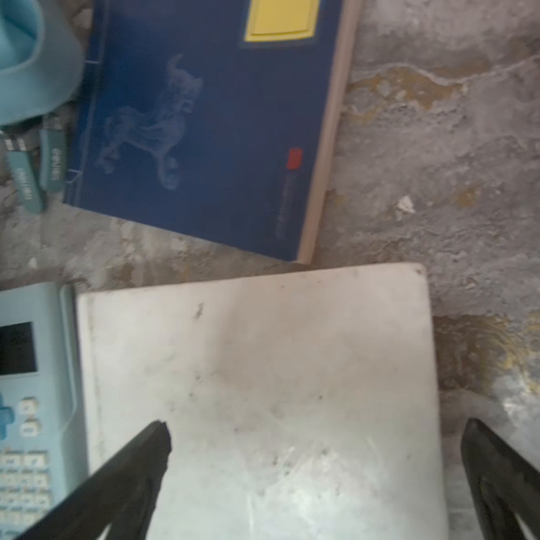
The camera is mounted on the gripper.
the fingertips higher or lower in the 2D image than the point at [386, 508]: Higher
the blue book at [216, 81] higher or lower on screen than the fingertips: Higher
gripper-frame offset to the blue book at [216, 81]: 38 mm left, 95 mm up and 81 mm forward
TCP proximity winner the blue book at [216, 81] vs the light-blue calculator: The blue book
